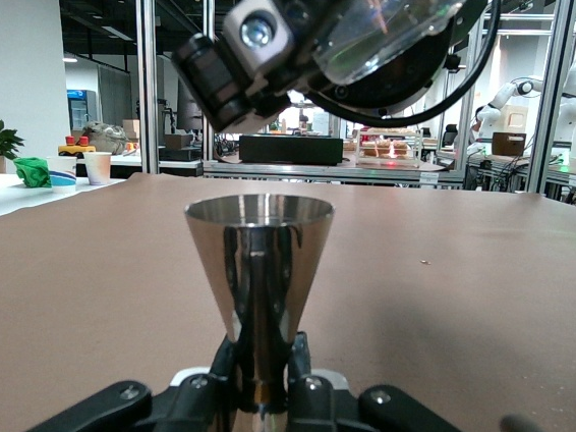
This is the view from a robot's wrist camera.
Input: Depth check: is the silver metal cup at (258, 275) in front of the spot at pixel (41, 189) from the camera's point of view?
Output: yes
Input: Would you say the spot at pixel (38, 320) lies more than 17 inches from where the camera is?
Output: no
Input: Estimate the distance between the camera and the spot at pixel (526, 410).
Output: 9.3 inches
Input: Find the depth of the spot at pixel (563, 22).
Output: 41.3 inches
